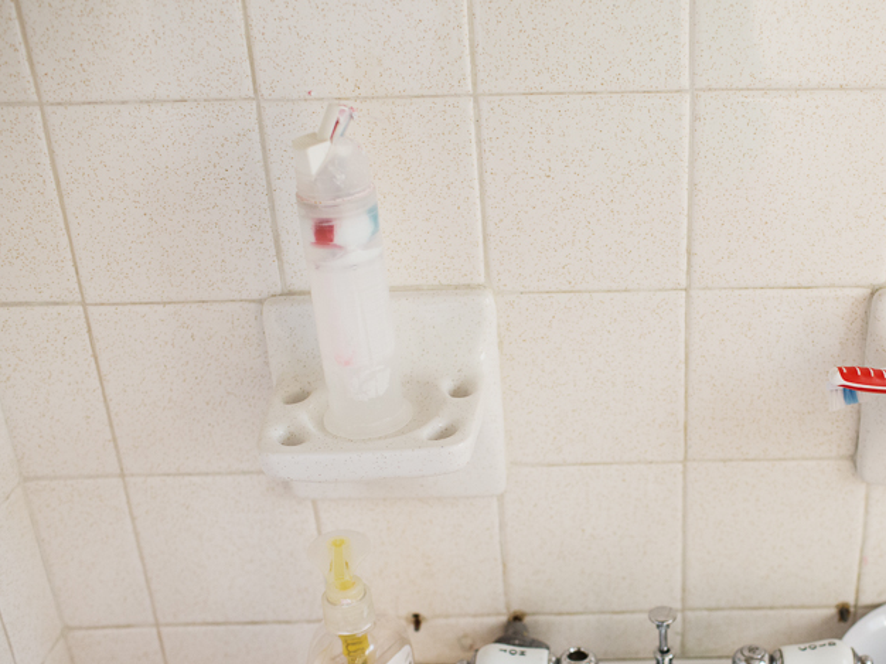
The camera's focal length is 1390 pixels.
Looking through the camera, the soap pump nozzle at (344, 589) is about 77.1 cm away.
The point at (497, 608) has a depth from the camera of 88.9 cm.
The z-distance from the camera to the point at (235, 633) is 88.7 cm.
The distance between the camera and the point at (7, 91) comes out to 74.3 cm.
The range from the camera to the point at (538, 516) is 86.0 cm.
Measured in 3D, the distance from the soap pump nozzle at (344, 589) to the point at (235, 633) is 15.6 cm.
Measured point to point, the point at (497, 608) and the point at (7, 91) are 40.9 cm apart.
